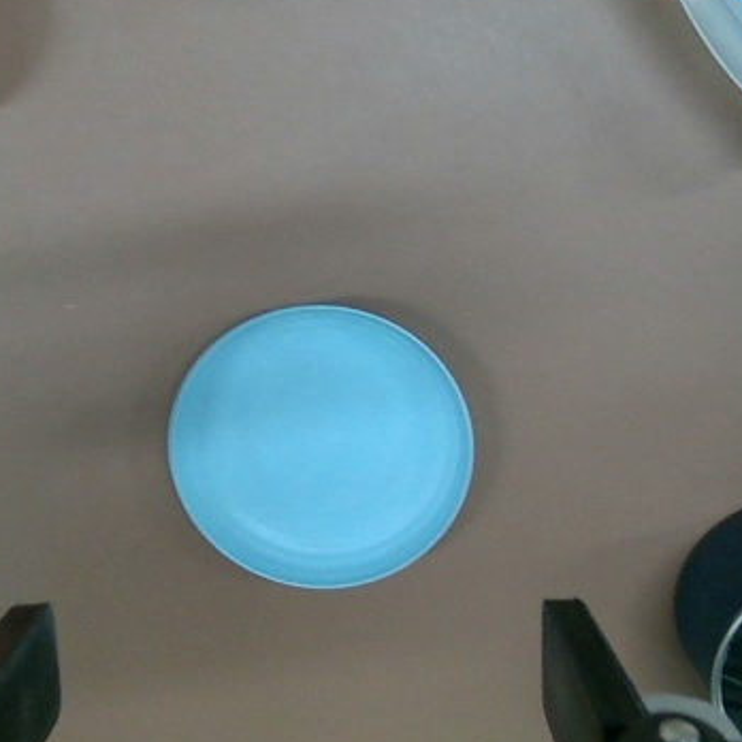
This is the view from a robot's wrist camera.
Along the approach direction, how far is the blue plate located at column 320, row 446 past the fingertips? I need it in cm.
38.9 centimetres
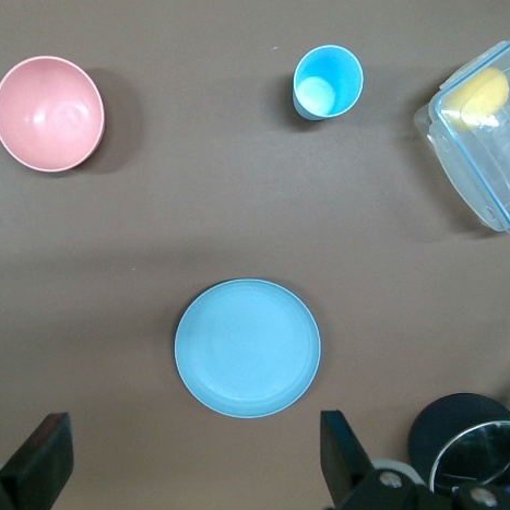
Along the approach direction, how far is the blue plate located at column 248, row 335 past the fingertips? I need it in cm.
42.1 centimetres
